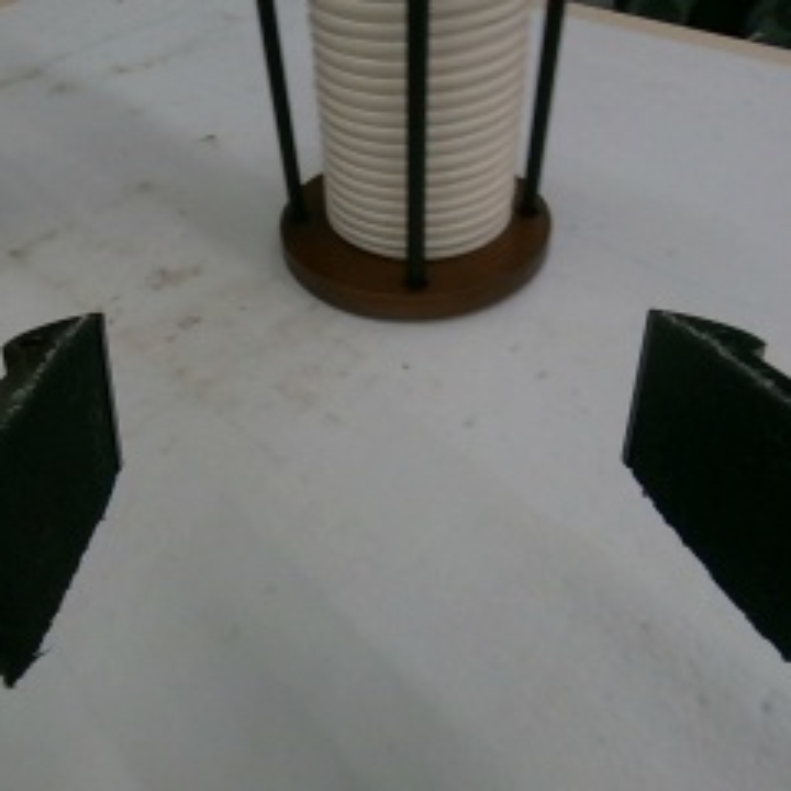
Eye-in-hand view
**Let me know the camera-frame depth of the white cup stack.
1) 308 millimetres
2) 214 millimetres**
2) 214 millimetres

